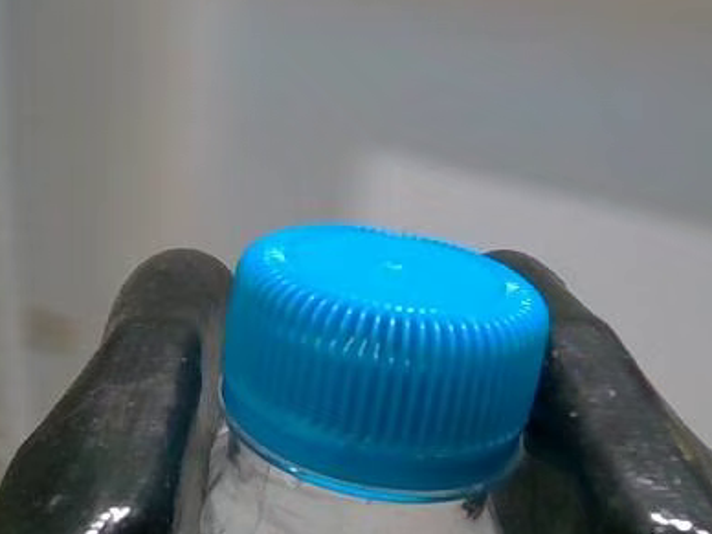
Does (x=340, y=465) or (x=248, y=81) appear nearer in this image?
(x=340, y=465)

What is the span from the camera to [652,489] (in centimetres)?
6.2

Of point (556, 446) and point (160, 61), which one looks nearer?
point (556, 446)

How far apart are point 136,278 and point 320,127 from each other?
157 millimetres

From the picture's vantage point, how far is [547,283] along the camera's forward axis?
8.5 centimetres

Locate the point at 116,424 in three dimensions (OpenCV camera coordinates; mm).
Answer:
(-20, 13, 59)

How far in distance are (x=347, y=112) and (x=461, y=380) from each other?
17.4 centimetres

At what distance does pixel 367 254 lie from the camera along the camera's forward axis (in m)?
0.073

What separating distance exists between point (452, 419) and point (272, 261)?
22 mm

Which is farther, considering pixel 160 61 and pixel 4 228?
pixel 4 228

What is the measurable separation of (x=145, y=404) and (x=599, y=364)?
0.140ft

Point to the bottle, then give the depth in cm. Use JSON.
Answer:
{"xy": [380, 422], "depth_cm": 6.2}

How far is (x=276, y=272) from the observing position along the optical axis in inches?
2.61

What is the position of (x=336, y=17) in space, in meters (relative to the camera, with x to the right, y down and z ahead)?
(-0.006, -0.073, 0.211)

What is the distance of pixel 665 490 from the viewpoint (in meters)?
0.062

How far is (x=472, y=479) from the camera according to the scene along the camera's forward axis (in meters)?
0.067

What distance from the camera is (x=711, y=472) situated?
0.213 feet

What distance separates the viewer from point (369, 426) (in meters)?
0.062
